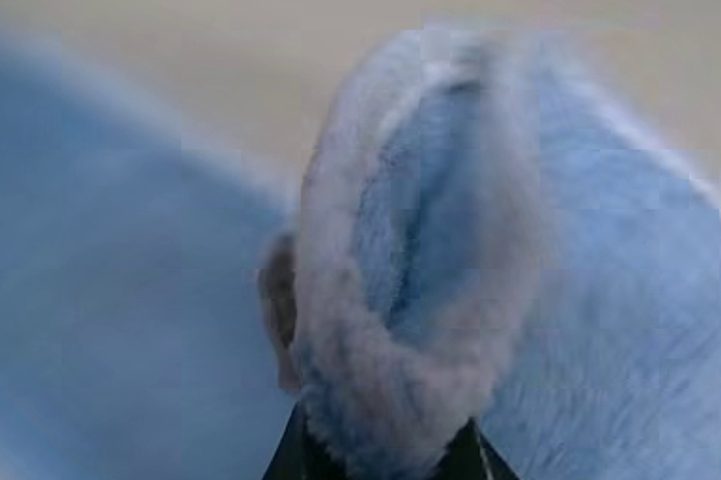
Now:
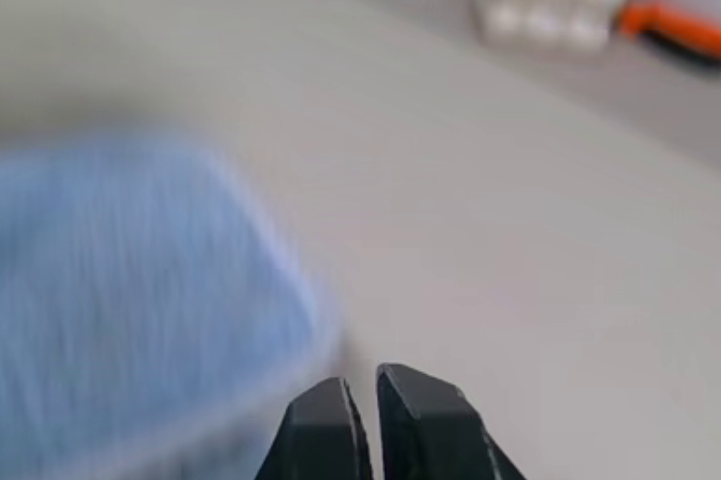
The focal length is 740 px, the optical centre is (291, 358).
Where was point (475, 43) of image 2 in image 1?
out of view
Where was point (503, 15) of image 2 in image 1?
out of view
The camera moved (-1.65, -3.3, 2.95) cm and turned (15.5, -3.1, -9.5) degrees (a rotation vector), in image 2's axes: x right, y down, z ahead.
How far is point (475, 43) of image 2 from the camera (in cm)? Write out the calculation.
Match in image 1: out of view, so can't triangulate
Depth by eye ~ 46.7 cm
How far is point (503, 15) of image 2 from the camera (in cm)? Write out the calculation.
Match in image 1: out of view, so can't triangulate
Depth by eye ~ 45.5 cm
